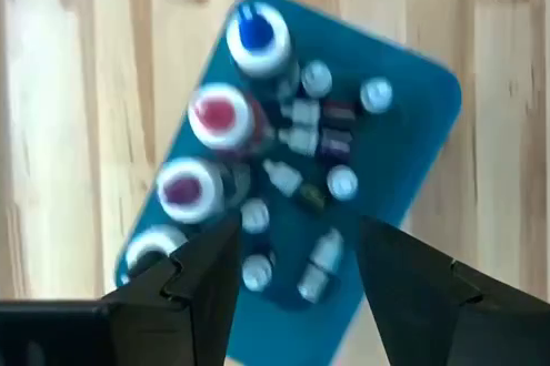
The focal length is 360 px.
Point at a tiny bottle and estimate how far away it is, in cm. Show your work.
Position in the image: (300, 190)
Endpoints: (263, 161), (323, 209)
Size in the image = √((323 - 263)² + (209 - 161)²) = 77 px
Actual size ≈ 5.1 cm
Distance = focal length · actual size / size in the image = 360 · 5.1 / 77 = 23.8 cm
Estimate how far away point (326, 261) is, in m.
0.23
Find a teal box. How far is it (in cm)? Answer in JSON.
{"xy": [288, 332], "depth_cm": 22.3}
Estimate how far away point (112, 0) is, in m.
0.26
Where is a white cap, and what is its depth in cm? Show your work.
Position in the image: (377, 90)
Endpoints: (376, 78), (376, 112)
Size in the image = 112 - 78 = 34 px
Actual size ≈ 1.9 cm
Distance = focal length · actual size / size in the image = 360 · 1.9 / 34 = 20.1 cm
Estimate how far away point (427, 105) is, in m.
0.19
